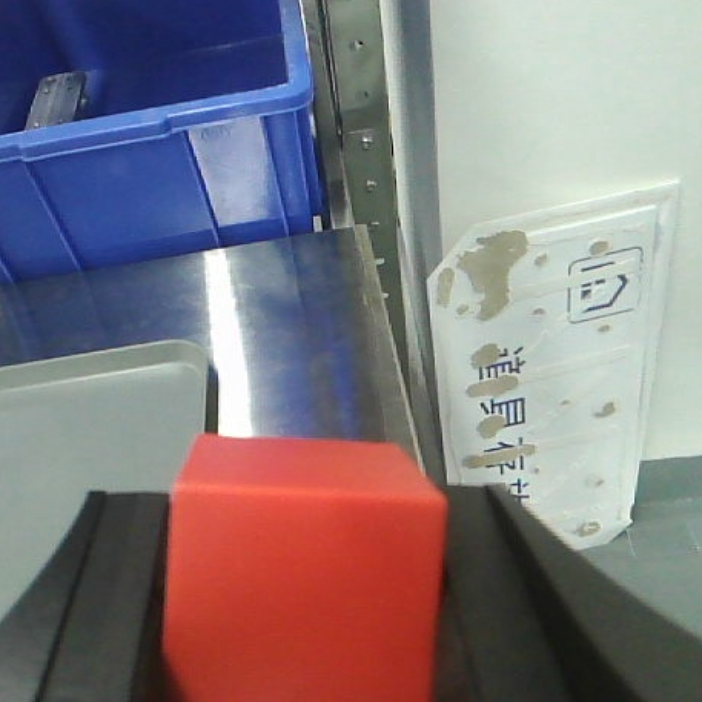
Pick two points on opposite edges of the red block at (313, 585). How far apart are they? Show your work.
Physical size ≈ 3.2 cm
Endpoints: (167, 580), (443, 590)
Size in pixels = √((443 - 167)² + (590 - 580)²) = 276 px
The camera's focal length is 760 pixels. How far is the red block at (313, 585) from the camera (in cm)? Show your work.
Distance from the camera = focal length · physical size / size in pixels = 760 · 3.2 / 276 = 8.8 cm
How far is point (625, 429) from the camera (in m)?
1.17
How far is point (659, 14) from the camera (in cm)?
77.5
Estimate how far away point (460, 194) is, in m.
0.89
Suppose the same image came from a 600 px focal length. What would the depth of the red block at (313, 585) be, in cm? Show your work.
Distance from the camera = focal length · physical size / size in pixels = 600 · 3.2 / 276 = 7.0 cm
